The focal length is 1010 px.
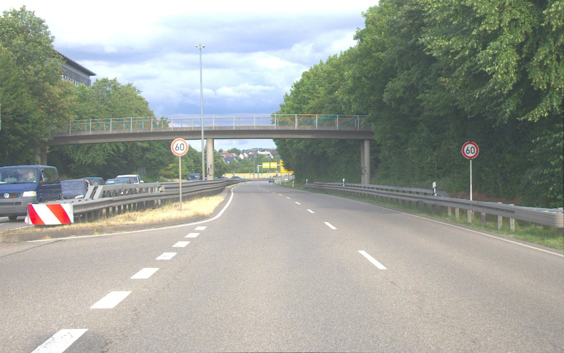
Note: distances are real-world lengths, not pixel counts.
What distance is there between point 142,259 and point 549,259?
7223mm

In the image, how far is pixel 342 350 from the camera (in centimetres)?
855

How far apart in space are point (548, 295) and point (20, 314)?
6434 millimetres

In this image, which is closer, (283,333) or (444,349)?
(444,349)

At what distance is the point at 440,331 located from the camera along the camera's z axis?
31.7ft

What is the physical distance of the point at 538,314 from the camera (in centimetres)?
1081

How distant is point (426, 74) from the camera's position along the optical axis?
47.3 metres

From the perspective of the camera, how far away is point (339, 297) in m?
12.2

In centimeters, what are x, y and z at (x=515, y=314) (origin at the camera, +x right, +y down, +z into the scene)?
(256, 152, 1093)

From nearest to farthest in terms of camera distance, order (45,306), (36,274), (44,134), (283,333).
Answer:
(283,333), (45,306), (36,274), (44,134)

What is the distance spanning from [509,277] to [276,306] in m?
4.73

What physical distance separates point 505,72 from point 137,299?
16390 millimetres

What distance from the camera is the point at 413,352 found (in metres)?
8.47

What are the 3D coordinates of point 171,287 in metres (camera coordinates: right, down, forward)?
(-1.42, 1.49, 13.19)

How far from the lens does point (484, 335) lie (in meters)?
9.44

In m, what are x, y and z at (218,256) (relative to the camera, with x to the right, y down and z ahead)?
(-1.09, 1.47, 17.89)

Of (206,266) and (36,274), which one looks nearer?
(36,274)

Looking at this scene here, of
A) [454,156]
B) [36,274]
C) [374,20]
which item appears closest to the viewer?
[36,274]

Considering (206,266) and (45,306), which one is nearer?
(45,306)

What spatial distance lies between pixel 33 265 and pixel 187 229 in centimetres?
989

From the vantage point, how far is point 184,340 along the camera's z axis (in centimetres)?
898

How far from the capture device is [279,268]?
1565 cm

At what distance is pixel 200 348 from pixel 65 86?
2898 inches
